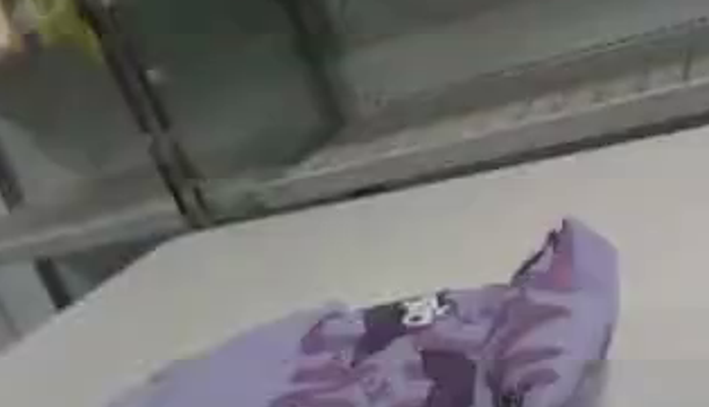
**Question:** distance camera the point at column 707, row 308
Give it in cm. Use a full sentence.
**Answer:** The point at column 707, row 308 is at a depth of 31 cm.

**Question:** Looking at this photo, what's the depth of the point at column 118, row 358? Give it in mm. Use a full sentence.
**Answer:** Looking through the camera, the point at column 118, row 358 is about 541 mm away.

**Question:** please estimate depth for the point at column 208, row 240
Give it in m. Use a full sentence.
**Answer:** The point at column 208, row 240 is at a depth of 0.76 m.

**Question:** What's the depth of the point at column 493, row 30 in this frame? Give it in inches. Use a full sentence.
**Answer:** The z-distance from the camera to the point at column 493, row 30 is 53 in.

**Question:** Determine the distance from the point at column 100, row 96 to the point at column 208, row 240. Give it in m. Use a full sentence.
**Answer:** In the real scene, the point at column 100, row 96 and the point at column 208, row 240 are separated by 1.16 m, point to point.

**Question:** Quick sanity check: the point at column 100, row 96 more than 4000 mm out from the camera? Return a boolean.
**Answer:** false

